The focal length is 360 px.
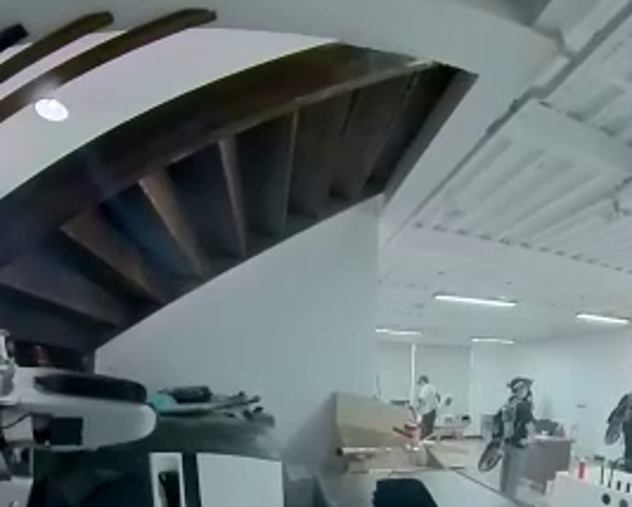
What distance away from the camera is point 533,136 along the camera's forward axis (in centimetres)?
158.8

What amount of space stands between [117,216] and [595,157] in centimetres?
225.0

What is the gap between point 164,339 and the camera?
6.595 feet

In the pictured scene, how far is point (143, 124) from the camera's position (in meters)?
1.034

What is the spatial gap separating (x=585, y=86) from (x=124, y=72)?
1.897m

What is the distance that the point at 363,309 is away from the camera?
90.09 inches

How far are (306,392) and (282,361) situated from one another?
0.796 ft

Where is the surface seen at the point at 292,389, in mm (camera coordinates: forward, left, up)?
(2055, 153, -816)

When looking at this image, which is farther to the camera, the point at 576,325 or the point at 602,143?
the point at 576,325

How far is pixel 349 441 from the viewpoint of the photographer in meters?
1.773

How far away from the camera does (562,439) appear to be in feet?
11.988

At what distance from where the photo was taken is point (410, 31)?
115.6cm

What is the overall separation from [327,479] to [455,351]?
4572mm

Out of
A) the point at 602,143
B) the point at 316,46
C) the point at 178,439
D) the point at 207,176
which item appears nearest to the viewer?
the point at 178,439

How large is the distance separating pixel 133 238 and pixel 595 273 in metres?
4.349

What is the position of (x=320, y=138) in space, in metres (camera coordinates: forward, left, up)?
(1.596, -0.018, 0.500)

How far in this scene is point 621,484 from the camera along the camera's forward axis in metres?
2.019

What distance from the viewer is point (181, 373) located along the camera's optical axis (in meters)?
1.971

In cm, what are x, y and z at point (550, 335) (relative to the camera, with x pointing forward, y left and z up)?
(476.6, -361.6, -108.5)

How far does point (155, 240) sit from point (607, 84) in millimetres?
2195

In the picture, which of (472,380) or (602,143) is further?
(472,380)

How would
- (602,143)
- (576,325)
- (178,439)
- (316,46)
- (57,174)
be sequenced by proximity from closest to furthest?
1. (178,439)
2. (57,174)
3. (316,46)
4. (602,143)
5. (576,325)

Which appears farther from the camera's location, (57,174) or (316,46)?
(316,46)
